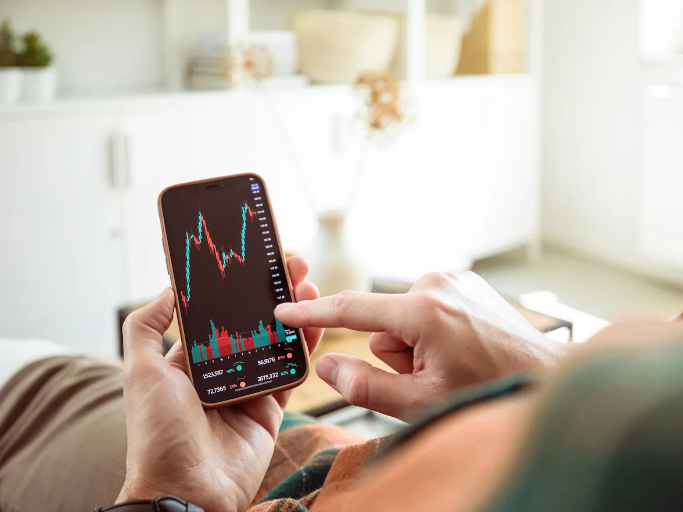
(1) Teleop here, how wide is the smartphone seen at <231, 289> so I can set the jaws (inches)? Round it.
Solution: 3 inches
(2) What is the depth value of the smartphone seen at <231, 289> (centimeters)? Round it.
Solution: 79 centimeters
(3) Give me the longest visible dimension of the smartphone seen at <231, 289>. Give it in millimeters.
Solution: 142 millimeters
